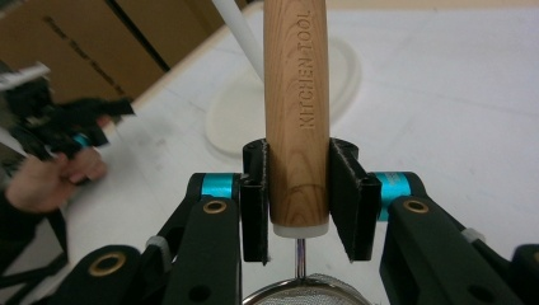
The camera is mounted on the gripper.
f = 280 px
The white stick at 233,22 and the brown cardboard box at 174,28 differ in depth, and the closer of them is the white stick.
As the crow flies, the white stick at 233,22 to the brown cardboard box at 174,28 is 178 centimetres.
